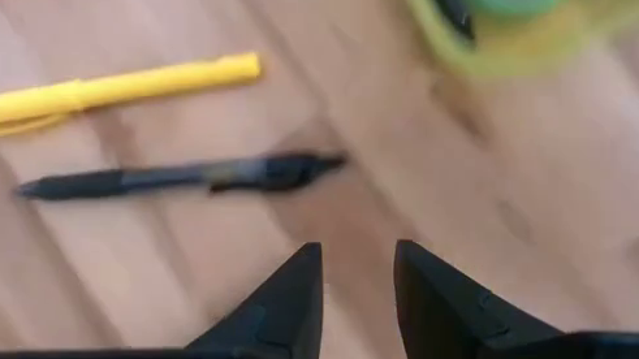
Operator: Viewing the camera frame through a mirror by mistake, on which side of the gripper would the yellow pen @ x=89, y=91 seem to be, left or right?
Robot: right
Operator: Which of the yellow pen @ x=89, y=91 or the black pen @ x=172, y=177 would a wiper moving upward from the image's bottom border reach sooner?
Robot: the black pen
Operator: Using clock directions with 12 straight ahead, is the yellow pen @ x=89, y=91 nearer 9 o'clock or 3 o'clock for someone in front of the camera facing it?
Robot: 3 o'clock
